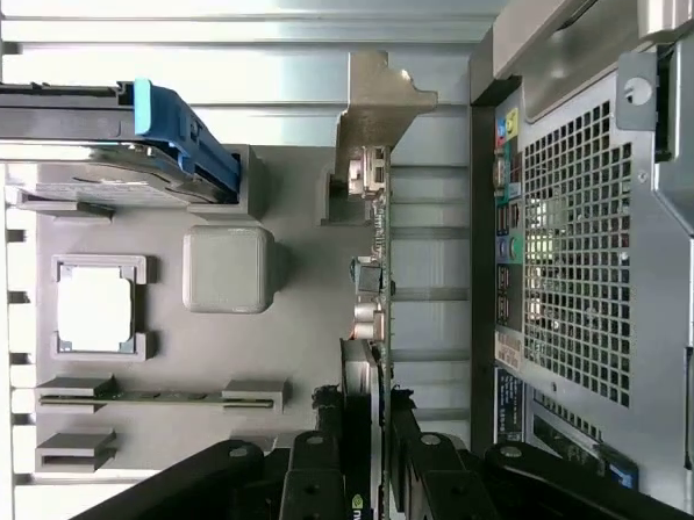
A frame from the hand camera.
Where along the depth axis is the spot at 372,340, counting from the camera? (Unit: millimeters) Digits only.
151
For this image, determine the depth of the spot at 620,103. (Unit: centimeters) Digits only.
14.6
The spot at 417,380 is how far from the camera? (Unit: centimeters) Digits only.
29.6
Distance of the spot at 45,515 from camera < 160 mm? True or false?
False
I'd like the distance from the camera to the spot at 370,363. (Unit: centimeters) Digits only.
14.2
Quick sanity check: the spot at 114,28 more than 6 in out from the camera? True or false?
True
